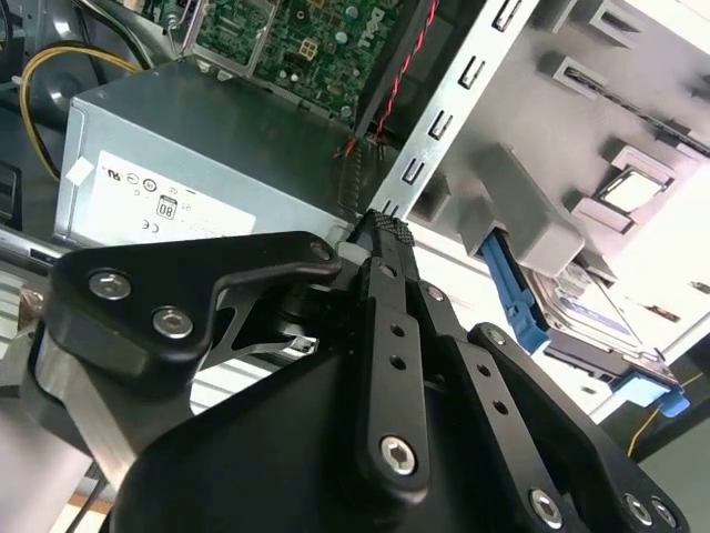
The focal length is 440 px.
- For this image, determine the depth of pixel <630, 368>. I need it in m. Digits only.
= 0.265
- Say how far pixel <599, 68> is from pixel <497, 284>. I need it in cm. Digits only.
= 17.1
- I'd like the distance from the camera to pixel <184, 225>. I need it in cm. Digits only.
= 22.3
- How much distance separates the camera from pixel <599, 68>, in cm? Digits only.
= 31.1
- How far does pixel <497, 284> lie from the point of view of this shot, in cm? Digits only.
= 31.0
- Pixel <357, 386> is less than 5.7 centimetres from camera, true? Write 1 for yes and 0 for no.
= 0
